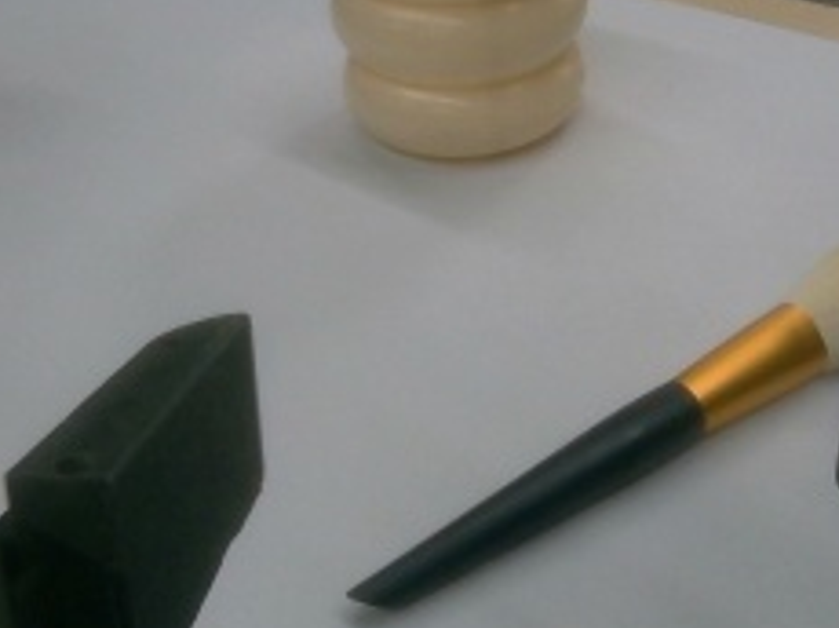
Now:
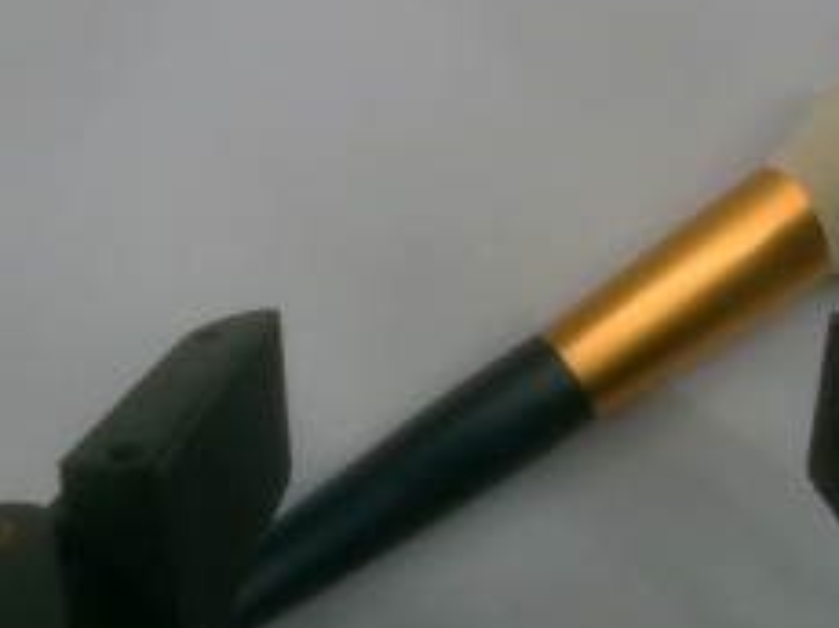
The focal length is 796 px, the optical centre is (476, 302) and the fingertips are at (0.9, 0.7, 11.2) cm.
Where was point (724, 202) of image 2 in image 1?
[765, 319]
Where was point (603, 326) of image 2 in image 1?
[709, 374]
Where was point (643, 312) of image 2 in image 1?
[730, 368]
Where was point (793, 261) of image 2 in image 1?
[809, 350]
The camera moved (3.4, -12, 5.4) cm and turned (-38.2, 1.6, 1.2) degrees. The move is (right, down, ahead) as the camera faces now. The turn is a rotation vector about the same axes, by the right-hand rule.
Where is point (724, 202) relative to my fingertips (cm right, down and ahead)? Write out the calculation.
Same point in image 1: (765, 319)
Lens distortion: small
With the camera's turn undone = (765, 319) rotated by (38.2, -1.6, -1.2) degrees = (802, -302)
Shift in y = -302 − 202 = -504 px
Pixels from centre = -302 − 302 = -604 px
Depth = (focal length × move down − pixels from centre × move ahead) / shift = (796 × (-12) − (-604) × 5.4) / (-504) = (-9552 − (-3261.6)) / (-504) = -6290.4 / (-504) = 12.5 cm
Right of the camera = (x − centre x) × depth / focal length = (724 − 476) × 12.5 / 796 = 3.9 cm
Down from the camera = (y − centre y) × depth / focal length = (202 − 302) × 12.5 / 796 = -1.6 cm
From the fingertips = (right, down, depth) − fingertips = (3.9, -1.6, 12.5) − (0.9, 0.7, 11.2) = (3.0, -2.3, 1.3) cm
Would the fingertips close on that exact spot? no
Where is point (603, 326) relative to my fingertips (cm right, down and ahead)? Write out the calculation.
Same point in image 1: (709, 374)
Lens distortion: small
With the camera's turn undone = (709, 374) rotated by (38.2, -1.6, -1.2) degrees = (721, -220)
Shift in y = -220 − 326 = -546 px
Pixels from centre = -220 − 302 = -522 px
Depth = (focal length × move down − pixels from centre × move ahead) / shift = (796 × (-12) − (-522) × 5.4) / (-546) = (-9552 − (-2818.8)) / (-546) = -6733.2 / (-546) = 12.3 cm
Right of the camera = (x − centre x) × depth / focal length = (603 − 476) × 12.3 / 796 = 2.0 cm
Down from the camera = (y − centre y) × depth / focal length = (326 − 302) × 12.3 / 796 = 0.4 cm
From the fingertips = (right, down, depth) − fingertips = (2.0, 0.4, 12.3) − (0.9, 0.7, 11.2) = (1.1, -0.3, 1.1) cm
Would the fingertips close on that exact spot? maybe
